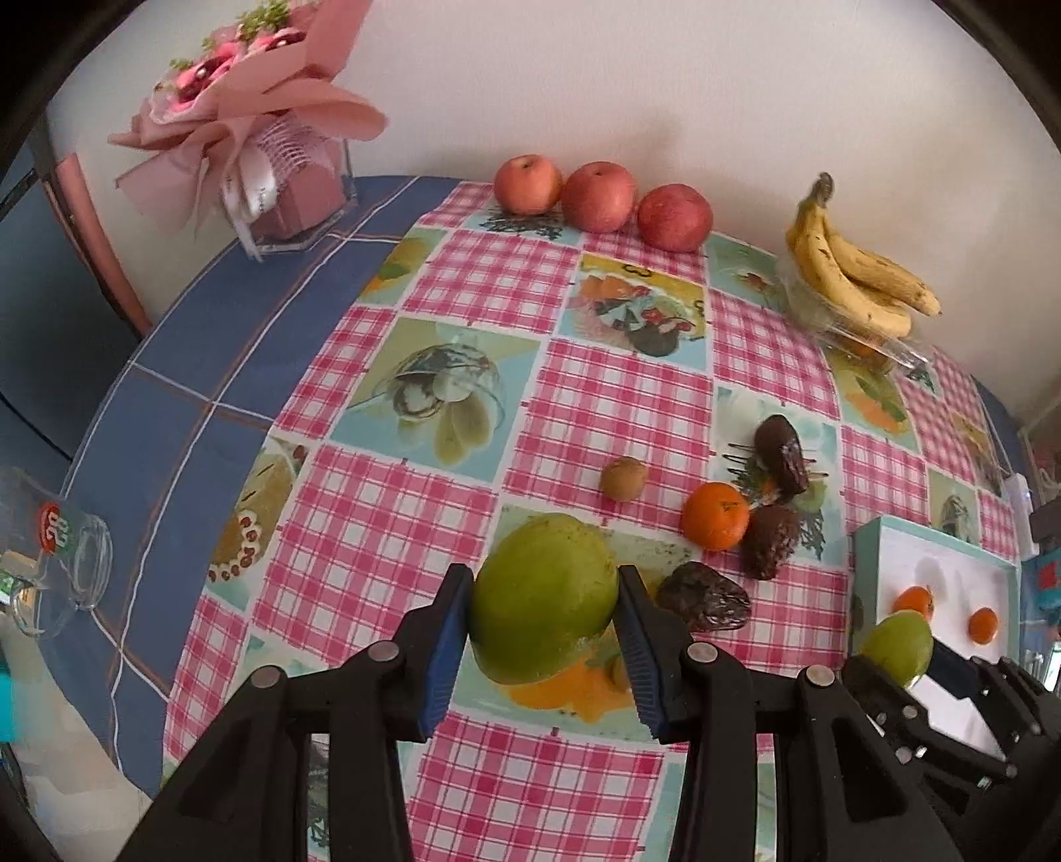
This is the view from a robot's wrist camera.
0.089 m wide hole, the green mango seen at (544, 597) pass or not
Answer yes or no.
yes

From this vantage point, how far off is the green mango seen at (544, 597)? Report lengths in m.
That's 0.092 m.

